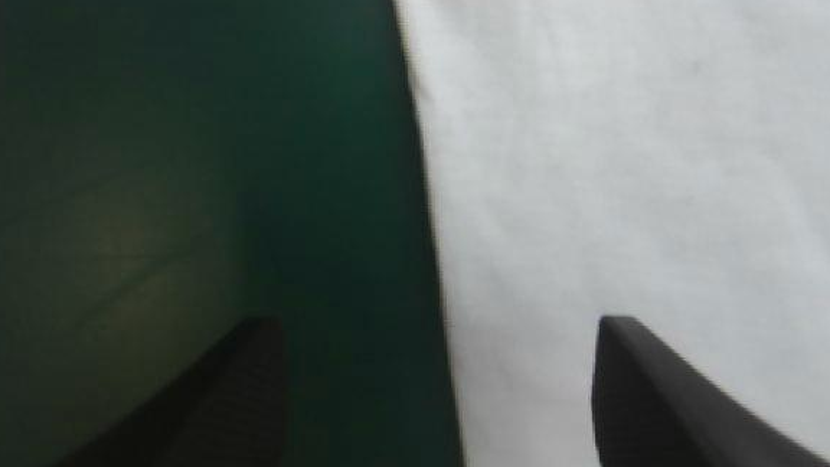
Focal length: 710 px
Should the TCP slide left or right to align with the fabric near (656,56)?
right
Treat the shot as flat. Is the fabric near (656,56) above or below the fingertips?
above
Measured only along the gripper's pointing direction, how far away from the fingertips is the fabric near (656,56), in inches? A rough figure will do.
2
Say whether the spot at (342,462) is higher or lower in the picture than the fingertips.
lower
